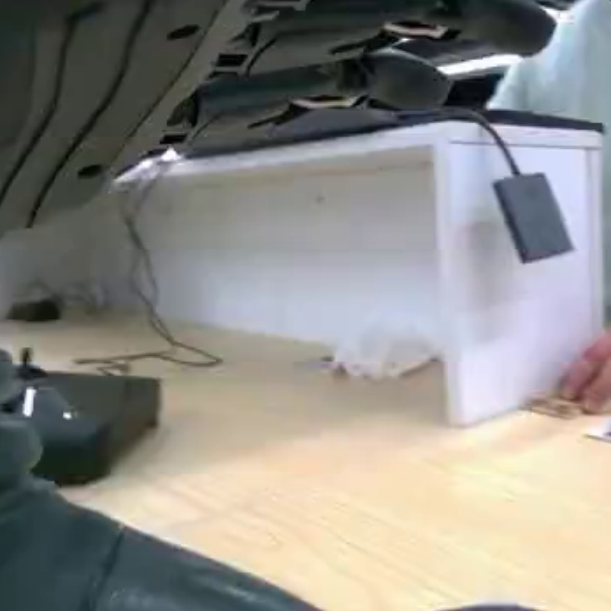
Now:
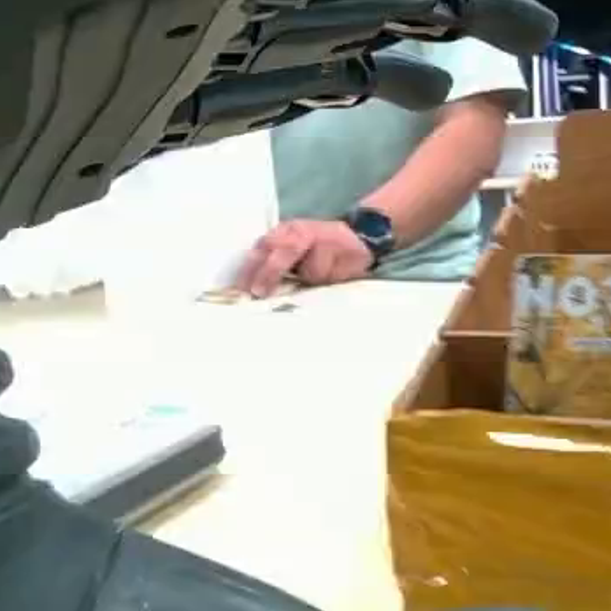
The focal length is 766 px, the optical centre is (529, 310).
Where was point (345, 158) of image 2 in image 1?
out of view
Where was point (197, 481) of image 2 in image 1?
out of view
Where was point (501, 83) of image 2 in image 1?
out of view
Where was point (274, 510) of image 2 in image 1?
out of view
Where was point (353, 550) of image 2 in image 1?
out of view
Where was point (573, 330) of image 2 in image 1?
out of view
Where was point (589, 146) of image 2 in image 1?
out of view
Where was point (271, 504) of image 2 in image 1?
out of view
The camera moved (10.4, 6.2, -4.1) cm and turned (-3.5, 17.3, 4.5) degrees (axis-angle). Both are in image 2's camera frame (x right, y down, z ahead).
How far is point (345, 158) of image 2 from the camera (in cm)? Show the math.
In image 1: out of view, so can't triangulate
Depth ≈ 94.4 cm
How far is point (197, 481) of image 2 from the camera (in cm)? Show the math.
In image 1: out of view, so can't triangulate
Depth ≈ 31.2 cm
